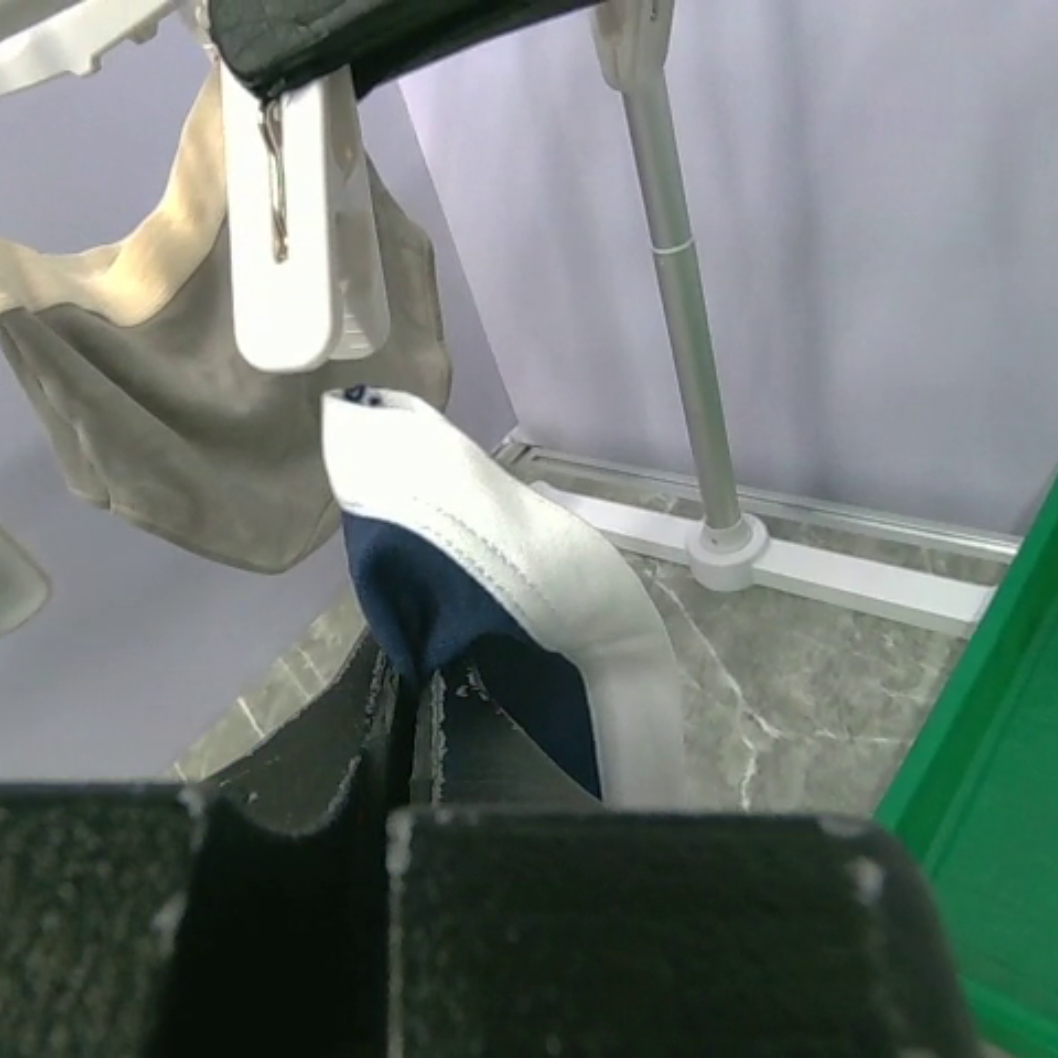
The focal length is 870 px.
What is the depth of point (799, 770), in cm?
49.4
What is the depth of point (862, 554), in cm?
59.9
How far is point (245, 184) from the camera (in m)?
0.12
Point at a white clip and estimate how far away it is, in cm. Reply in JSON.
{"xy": [307, 258], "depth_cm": 11.6}
